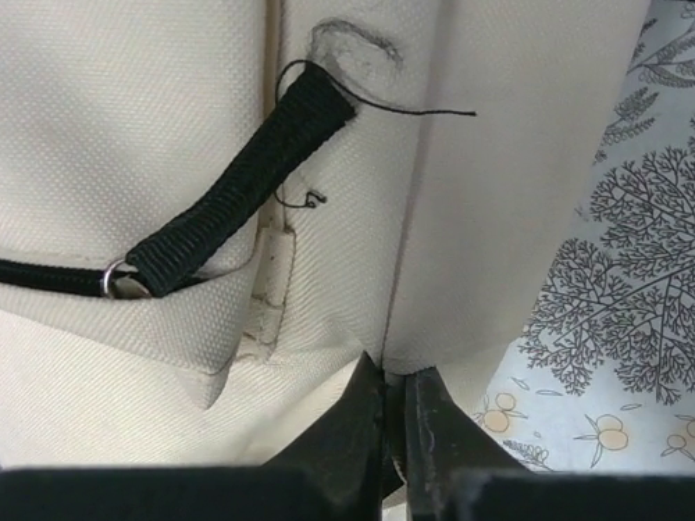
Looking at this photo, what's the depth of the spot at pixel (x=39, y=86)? 4.5 inches
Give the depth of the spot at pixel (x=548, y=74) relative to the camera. 5.1 inches
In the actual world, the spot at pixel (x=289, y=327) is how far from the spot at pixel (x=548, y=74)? 3.1 inches
